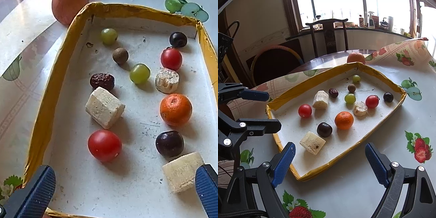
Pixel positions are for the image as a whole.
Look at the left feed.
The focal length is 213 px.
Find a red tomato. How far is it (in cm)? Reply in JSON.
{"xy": [104, 145], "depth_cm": 19.4}
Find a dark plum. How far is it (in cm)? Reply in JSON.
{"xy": [170, 143], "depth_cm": 20.3}
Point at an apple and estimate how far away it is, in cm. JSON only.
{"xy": [70, 3], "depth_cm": 31.5}
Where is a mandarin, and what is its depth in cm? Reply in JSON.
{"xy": [176, 110], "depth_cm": 21.7}
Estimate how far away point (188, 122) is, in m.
0.241
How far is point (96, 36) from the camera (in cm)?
31.8
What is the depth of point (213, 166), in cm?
21.0
